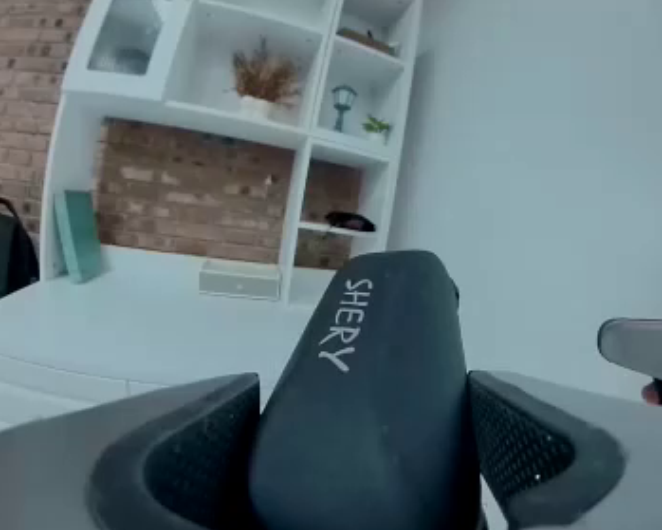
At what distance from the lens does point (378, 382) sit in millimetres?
77

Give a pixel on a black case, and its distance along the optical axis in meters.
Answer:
(368, 392), 0.075 meters

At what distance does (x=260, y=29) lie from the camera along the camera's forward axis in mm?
695

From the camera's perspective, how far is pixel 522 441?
54mm

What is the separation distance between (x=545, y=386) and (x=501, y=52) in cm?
104.5

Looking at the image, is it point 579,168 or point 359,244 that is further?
point 359,244

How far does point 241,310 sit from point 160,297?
0.778 ft

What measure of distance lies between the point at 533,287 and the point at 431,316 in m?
0.681

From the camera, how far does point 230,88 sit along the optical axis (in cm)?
86.0

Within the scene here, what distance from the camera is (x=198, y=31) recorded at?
2.259 ft

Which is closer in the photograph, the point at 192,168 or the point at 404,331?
the point at 404,331

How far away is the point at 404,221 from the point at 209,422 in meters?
1.143

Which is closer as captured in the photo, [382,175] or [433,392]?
[433,392]

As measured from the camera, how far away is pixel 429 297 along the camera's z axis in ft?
0.331

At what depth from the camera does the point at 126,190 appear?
0.896 m

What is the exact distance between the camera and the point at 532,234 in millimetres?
609

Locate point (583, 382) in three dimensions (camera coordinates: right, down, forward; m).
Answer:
(0.525, 0.267, 0.461)

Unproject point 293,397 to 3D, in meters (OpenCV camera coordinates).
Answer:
(-0.011, 0.039, 0.081)
